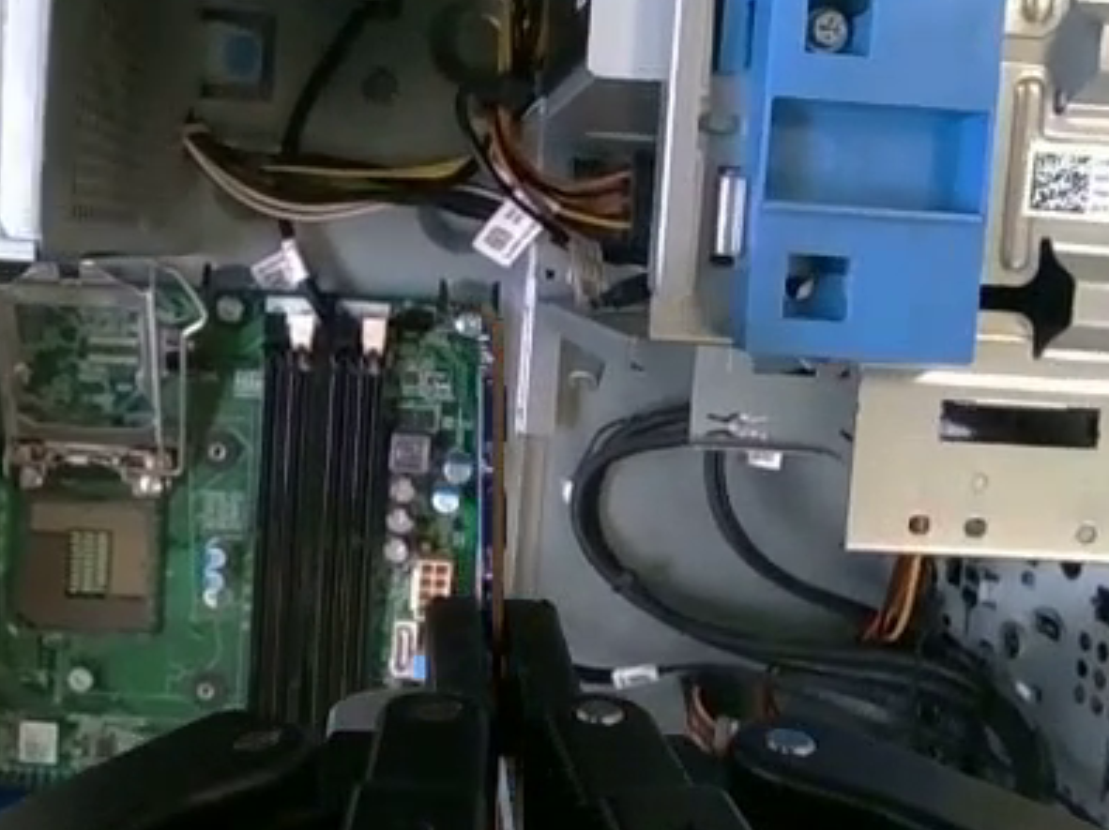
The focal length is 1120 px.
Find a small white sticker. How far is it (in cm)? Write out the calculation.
Pixel: (1093, 184)
Opposite edges: (1094, 221), (1099, 148)
Size in pixels = sqrt((1099 - 1094)**2 + (221 - 148)**2) = 73 px
Real size ~ 1.3 cm
Depth = focal length * real size / size in pixels = 1120 * 1.3 / 73 = 19.9 cm
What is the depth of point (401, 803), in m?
0.10
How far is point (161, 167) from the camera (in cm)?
28.7
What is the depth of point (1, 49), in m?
0.19
